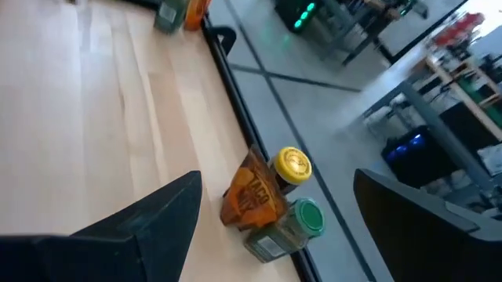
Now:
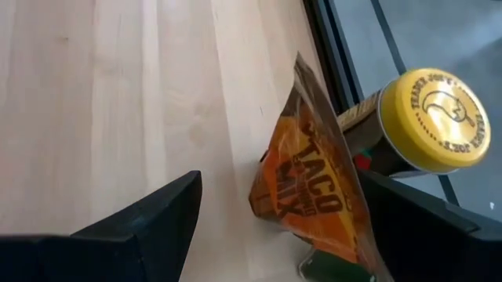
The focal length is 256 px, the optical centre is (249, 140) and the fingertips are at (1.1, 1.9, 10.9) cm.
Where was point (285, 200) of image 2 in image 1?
[243, 206]
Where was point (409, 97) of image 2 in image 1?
[283, 157]
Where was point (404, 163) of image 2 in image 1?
[286, 182]
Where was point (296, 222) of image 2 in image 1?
[250, 214]
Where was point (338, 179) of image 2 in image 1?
[268, 187]
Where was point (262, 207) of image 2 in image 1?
[230, 216]
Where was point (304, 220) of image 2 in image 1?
[254, 211]
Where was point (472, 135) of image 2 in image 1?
[305, 169]
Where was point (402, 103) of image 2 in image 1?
[281, 159]
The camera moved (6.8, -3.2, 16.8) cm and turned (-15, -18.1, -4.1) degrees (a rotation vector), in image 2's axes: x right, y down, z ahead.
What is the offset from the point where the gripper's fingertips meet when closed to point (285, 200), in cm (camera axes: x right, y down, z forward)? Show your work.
Match in image 1: (243, 206)
Lens distortion: small
Corrected for the turn = (243, 206) rotated by (15, 18.1, 4.1) degrees = (323, 141)
Parallax in y = 141 − 200 = -59 px
Pixels from centre = 141 − 140 = 1 px
Depth = (focal length × move down − pixels from centre × move ahead) ÷ parallax = (256 × (-3.2) − 1 × 16.8) ÷ (-59) = (-819.2 − 16.8) ÷ (-59) = -836 ÷ (-59) = 14.2 cm
Right of the camera = (x − centre x) × depth ÷ focal length = (285 − 249) × 14.2 ÷ 256 = 2.0 cm
Down from the camera = (y − centre y) × depth ÷ focal length = (200 − 140) × 14.2 ÷ 256 = 3.3 cm
Offset = (right, down, depth) − fingertips = (2.0, 3.3, 14.2) − (1.1, 1.9, 10.9) = (0.9, 1.4, 3.3) cm
Between the fingers? no
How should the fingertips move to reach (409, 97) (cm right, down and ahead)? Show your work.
Match in image 1: (283, 157)
Lens distortion: small
Corrected for the turn = (283, 157) rotated by (15, 18.1, 4.1) degrees = (375, 93)
Parallax in x = 375 − 409 = -34 px
Pixels from centre = 375 − 249 = 126 px
Depth = (focal length × move right − pixels from centre × move ahead) ÷ parallax = (256 × 6.8 − 126 × 16.8) ÷ (-34) = (1740.8 − 2116.8) ÷ (-34) = -376 ÷ (-34) = 11.1 cm
Right of the camera = (x − centre x) × depth ÷ focal length = (409 − 249) × 11.1 ÷ 256 = 6.9 cm
Down from the camera = (y − centre y) × depth ÷ focal length = (97 − 140) × 11.1 ÷ 256 = -1.9 cm
Offset = (right, down, depth) − fingertips = (6.9, -1.9, 11.1) − (1.1, 1.9, 10.9) = (5.8, -3.8, 0.2) cm
Between the fingers? no
